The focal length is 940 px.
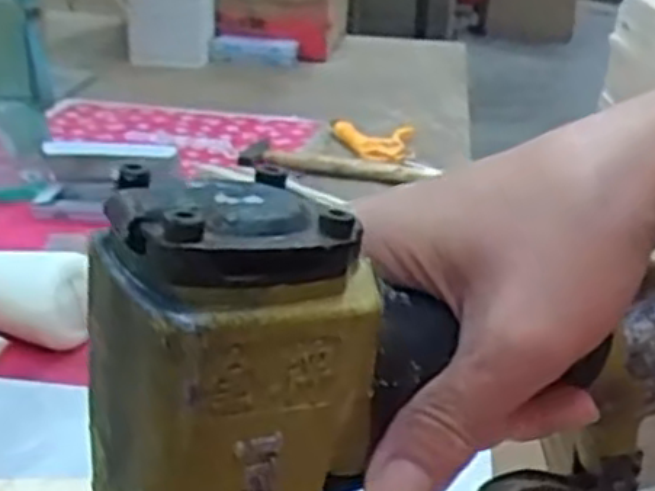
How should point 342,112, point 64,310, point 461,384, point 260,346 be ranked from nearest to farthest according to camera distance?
point 260,346 < point 461,384 < point 64,310 < point 342,112

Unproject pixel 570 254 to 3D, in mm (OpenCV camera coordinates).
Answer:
(61, 2, 235)

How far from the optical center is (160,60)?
1.437 m

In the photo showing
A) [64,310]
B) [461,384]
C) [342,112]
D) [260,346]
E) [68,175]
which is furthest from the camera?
[342,112]

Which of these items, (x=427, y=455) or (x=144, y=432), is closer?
(x=144, y=432)

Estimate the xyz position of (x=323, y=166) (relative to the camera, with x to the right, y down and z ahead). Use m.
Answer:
(-0.004, -0.083, 0.994)

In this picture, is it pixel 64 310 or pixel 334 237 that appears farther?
pixel 64 310

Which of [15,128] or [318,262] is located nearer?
[318,262]

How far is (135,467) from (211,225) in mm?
57

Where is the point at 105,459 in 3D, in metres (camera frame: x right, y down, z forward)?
(-0.053, 0.051, 0.226)

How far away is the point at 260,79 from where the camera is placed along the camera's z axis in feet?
4.552

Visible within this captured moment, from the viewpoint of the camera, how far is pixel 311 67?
1.423m

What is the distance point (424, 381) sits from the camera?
9.64 inches

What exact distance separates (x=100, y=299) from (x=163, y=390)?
0.104 feet

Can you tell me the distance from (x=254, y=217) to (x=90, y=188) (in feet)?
2.324

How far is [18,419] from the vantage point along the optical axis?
542 mm

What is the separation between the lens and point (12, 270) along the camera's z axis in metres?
0.648

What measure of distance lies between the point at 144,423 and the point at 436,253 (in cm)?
8.8

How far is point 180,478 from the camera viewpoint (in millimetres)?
206

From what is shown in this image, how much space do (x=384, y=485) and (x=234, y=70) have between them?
1252 millimetres

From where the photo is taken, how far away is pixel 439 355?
0.246m

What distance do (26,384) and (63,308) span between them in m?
0.072

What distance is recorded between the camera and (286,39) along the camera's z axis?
147.6cm
